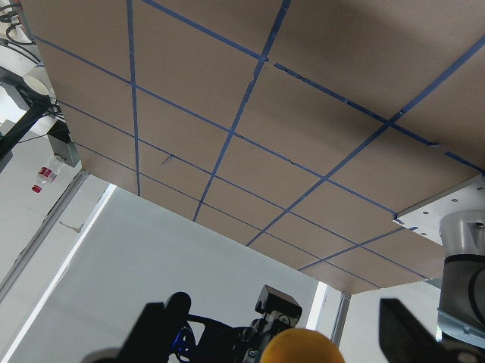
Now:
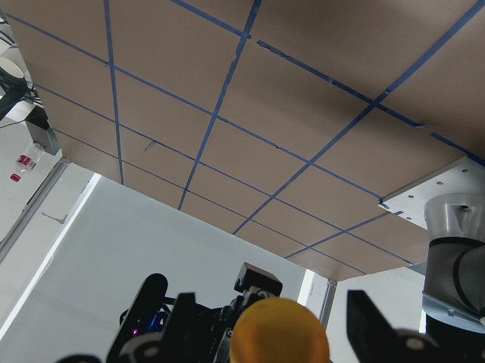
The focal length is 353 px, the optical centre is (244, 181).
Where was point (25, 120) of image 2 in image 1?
[47, 134]
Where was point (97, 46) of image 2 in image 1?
[120, 67]
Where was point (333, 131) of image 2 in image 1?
[347, 149]
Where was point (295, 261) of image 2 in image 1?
[308, 273]
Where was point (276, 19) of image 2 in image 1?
[293, 44]
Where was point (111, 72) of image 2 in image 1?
[133, 90]
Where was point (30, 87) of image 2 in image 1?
[53, 102]
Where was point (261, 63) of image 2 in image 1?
[277, 84]
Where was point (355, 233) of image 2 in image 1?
[369, 247]
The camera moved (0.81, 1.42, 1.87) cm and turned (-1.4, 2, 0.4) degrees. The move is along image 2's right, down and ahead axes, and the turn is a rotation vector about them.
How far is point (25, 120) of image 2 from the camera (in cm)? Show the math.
Match in image 1: (47, 134)
Lens distortion: small
With the camera's turn undone = (47, 134) rotated by (1.4, -2, -0.4) degrees = (29, 126)
Disparity in y = 126 − 120 = 6 px, too small to triangulate
Estimated depth ≈ 120.6 cm
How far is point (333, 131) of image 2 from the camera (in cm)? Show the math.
Match in image 1: (347, 149)
Lens distortion: small
With the camera's turn undone = (347, 149) rotated by (1.4, -2, -0.4) degrees = (334, 140)
Disparity in y = 140 − 131 = 9 px, too small to triangulate
Estimated depth ≈ 68.4 cm
